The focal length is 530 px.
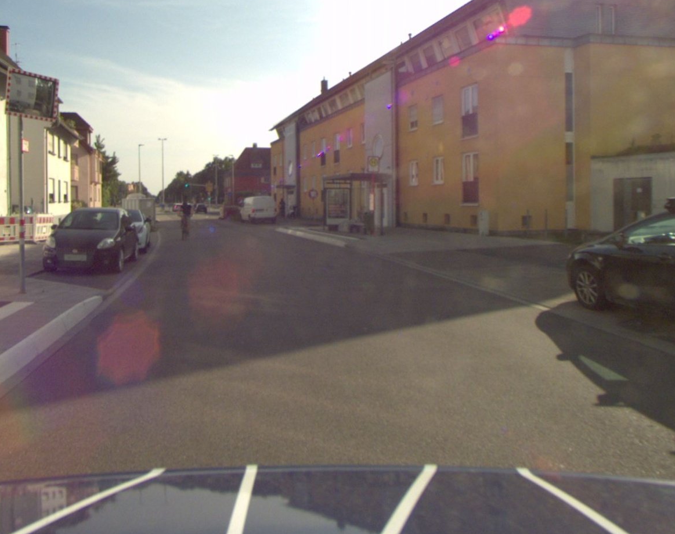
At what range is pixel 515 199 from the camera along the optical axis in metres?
21.6

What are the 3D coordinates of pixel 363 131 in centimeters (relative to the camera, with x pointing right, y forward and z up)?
(150, 3336, 860)

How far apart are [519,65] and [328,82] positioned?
31280mm

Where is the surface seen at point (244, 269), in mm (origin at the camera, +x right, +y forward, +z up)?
(-2374, 13019, -36)

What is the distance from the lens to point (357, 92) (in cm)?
3521

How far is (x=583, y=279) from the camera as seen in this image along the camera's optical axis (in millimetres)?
7856

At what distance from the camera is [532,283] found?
35.1 ft

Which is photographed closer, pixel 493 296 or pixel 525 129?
pixel 493 296

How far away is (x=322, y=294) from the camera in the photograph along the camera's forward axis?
30.8 ft

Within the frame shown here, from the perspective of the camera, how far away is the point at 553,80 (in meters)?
21.5

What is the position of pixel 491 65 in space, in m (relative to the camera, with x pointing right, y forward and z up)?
(5.84, 20.95, 7.85)

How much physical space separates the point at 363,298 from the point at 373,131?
22.9m

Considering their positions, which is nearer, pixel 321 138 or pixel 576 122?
pixel 576 122

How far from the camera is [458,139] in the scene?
77.0 ft

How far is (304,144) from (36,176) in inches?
967

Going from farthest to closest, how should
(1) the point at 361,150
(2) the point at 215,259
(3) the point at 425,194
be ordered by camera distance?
(1) the point at 361,150, (3) the point at 425,194, (2) the point at 215,259

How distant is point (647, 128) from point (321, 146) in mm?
23073

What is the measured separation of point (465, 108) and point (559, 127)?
141 inches

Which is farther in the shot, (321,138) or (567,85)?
(321,138)

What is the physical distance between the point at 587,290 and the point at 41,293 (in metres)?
8.63

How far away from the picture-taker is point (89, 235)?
11054 mm

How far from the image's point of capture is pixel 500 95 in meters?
20.8

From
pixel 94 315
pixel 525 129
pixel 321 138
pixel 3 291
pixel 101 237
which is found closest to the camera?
pixel 94 315
